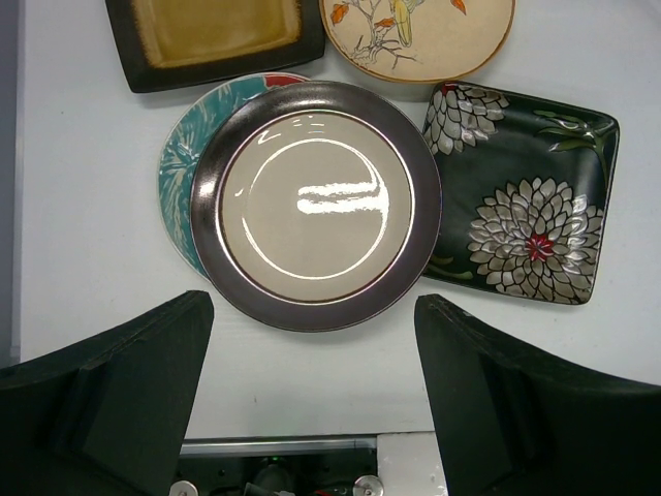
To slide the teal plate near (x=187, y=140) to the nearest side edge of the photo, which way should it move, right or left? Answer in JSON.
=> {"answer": "left"}
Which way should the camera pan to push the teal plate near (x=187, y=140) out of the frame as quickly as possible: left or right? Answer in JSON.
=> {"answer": "right"}
